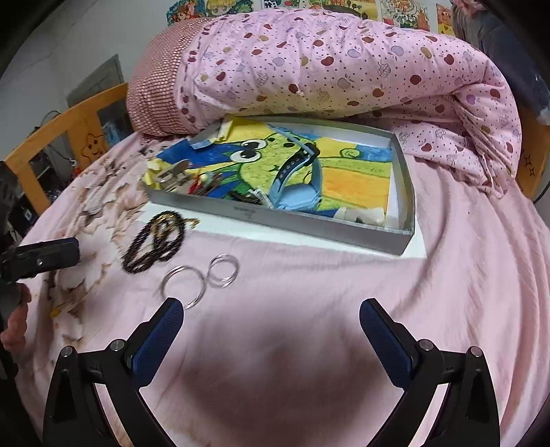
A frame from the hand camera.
Of the point at (382,148) and the pink bed sheet at (343,292), the camera is closer to the pink bed sheet at (343,292).
Depth comparison of the dotted quilt at (343,69) and the point at (315,290): the farther is the dotted quilt at (343,69).
Looking through the camera, the blue watch at (299,192) is about 22.2 cm away.
By my estimate, the gray box at (285,220) is 20.1 cm from the camera.
The camera is separated from the point at (162,233) by 23.0 cm.
Of the point at (123,363) and the point at (319,85), the one nearer the lens is the point at (123,363).
In camera coordinates, the point at (437,141) has a depth of 25.2 cm.
The distance from the camera to the point at (155,171) is 27.4 cm.
